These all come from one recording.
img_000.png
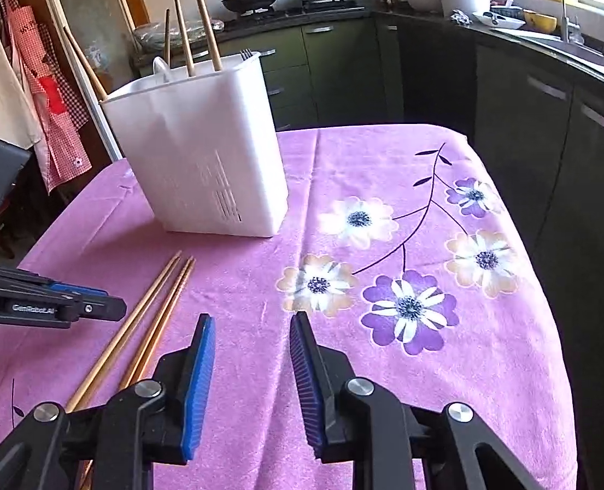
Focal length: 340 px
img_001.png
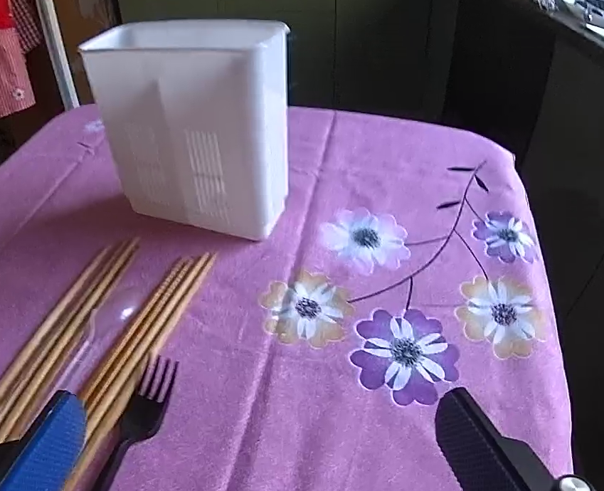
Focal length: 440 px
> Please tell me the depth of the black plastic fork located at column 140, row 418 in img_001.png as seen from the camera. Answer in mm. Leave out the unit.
231
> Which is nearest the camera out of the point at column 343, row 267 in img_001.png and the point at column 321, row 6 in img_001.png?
point at column 343, row 267 in img_001.png
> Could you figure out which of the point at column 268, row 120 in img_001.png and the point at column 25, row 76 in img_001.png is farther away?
point at column 25, row 76 in img_001.png
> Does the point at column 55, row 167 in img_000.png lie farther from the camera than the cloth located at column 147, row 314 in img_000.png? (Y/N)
Y
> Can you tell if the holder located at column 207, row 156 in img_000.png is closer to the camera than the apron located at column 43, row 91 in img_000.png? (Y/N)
Y
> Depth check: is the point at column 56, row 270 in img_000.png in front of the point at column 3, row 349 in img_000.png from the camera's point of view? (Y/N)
N
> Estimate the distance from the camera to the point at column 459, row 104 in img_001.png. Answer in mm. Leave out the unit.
1490
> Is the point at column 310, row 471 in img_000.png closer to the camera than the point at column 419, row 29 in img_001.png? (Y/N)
Y
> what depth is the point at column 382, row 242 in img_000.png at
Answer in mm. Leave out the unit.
286
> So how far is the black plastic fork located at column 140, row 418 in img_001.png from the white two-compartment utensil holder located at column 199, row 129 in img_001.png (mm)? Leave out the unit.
189
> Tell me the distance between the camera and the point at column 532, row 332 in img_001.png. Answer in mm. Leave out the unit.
282
